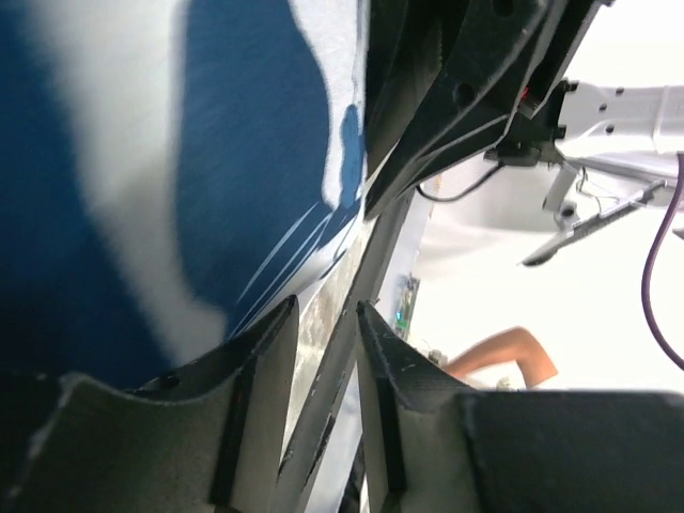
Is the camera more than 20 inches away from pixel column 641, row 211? yep
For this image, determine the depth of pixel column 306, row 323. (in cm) 23.0 centimetres
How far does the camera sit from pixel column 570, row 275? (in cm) 108.7 centimetres
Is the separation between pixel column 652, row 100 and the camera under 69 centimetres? yep
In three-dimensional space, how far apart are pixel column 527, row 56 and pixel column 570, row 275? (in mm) 1091 millimetres
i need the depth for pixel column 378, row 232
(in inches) 14.4 inches
